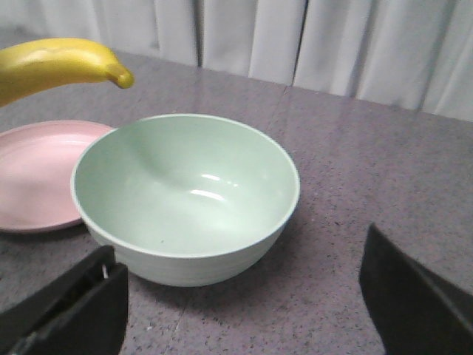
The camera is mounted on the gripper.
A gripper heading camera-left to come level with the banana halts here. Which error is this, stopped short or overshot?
stopped short
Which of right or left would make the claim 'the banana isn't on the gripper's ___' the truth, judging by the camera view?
right
